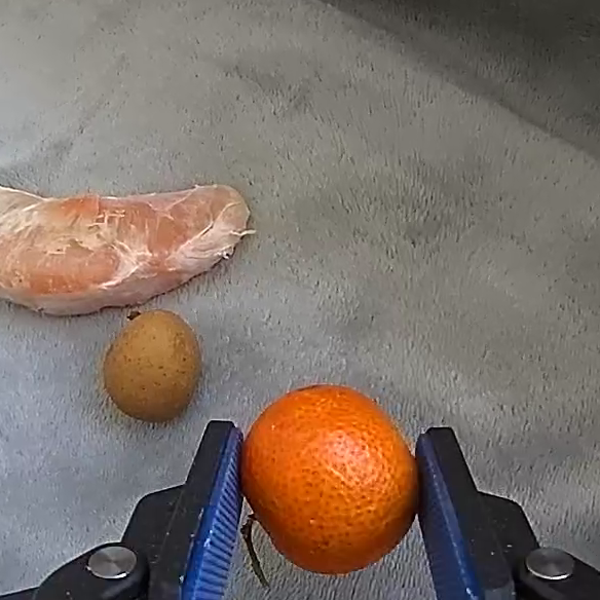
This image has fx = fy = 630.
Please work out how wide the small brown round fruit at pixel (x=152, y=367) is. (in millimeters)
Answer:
Around 26 millimeters, I'd say.
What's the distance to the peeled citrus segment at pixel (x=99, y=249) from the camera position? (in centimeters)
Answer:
I'd say 17.0 centimeters.
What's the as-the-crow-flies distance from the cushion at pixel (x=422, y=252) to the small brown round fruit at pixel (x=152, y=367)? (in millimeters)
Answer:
That's roughly 79 millimeters.
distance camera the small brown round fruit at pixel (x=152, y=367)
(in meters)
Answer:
That's 0.157 meters.
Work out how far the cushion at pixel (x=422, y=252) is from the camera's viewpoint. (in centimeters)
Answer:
Around 17.4 centimeters.
